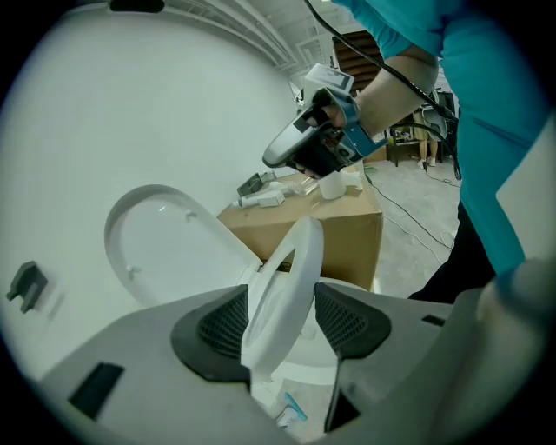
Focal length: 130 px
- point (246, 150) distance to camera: 104.6 cm.
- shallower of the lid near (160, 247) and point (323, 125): Point (323, 125).
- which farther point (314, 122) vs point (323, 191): Point (323, 191).
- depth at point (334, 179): 42.3 cm.
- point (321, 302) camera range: 8.0 cm.
